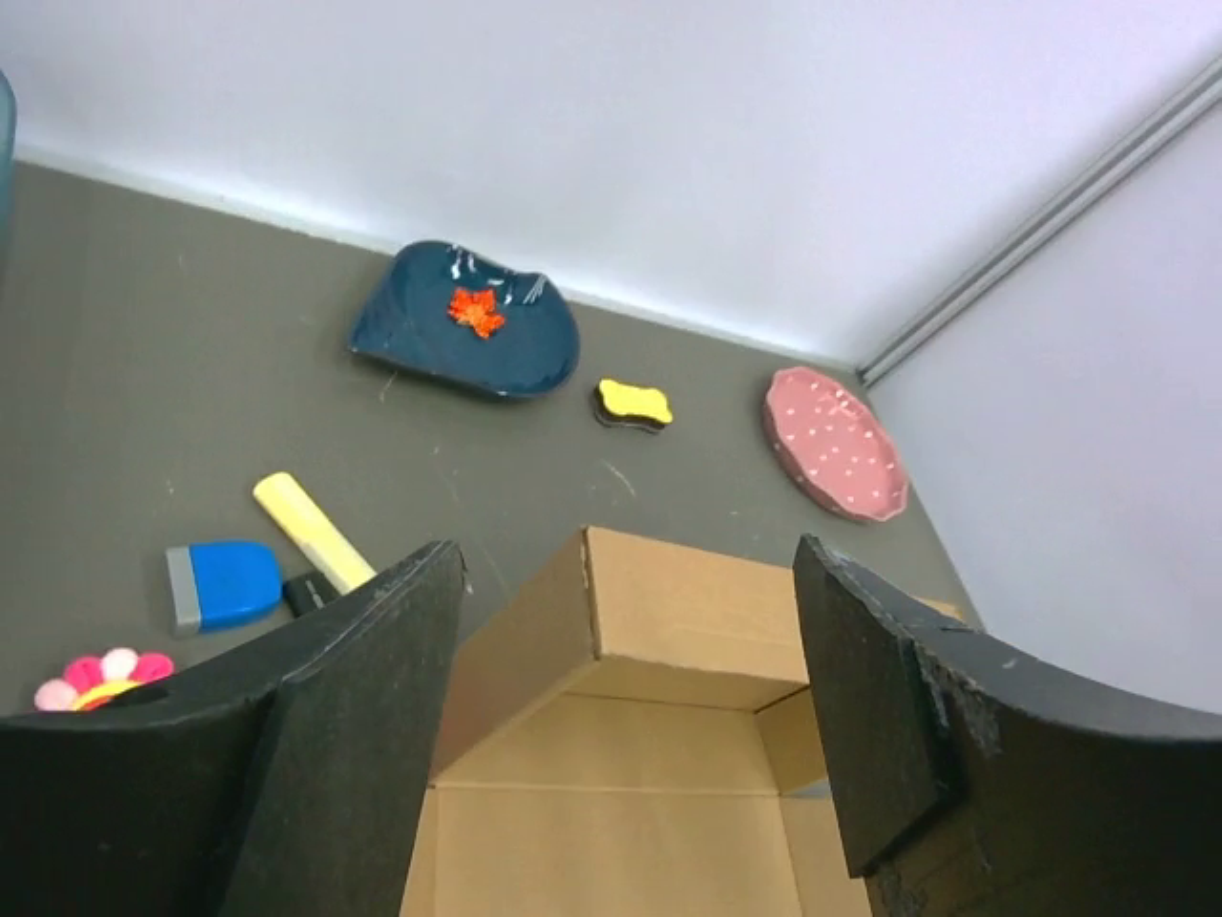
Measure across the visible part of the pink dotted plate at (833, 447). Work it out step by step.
Physical span ≈ 19.0 cm
Edge pixels: (772, 385), (898, 510)
Span in pixels = √((898 - 772)² + (510 - 385)²) = 177 px
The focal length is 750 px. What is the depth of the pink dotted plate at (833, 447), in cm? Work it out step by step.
Depth = focal length × physical span / span in pixels = 750 × 19.0 / 177 = 80.5 cm
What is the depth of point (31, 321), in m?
0.424
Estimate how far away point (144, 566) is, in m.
0.385
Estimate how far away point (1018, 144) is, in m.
0.736
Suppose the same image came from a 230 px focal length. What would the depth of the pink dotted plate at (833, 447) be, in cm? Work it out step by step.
Depth = focal length × physical span / span in pixels = 230 × 19.0 / 177 = 24.7 cm
